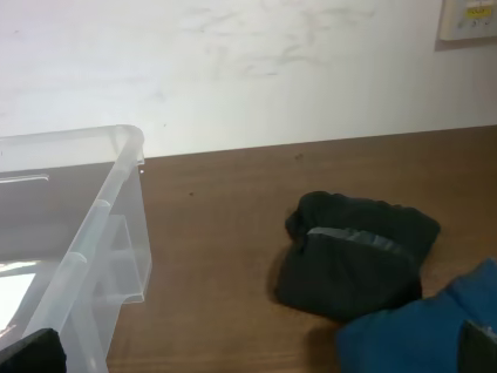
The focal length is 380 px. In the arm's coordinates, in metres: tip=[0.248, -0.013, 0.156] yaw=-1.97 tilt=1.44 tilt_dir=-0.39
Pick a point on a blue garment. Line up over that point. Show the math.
Blue garment: pixel (435, 351)
Going straight down, the gripper lands: below the picture
Error right in the picture: about 0.098 m
Error up in the picture: about 0.076 m
Picture right, in the arm's axes = (cos(yaw), sin(yaw)) = (cos(-1.97), sin(-1.97)) = (-0.389, -0.921)
Picture up, in the arm's axes = (-sin(yaw), cos(yaw)) = (0.921, -0.389)
Move = error right * picture right + error up * picture up = 0.098 * (-0.389, -0.921) + 0.076 * (0.921, -0.389) = (0.032, -0.120) m
Target = tip + move = (0.248, -0.013) + (0.032, -0.120) = (0.280, -0.133) m
Distance to move = sqrt(0.032^2 + (-0.120)^2) = 0.124 m
Lined up to begin with (within 0.02 m)? 0.124 >= 0.02, so no
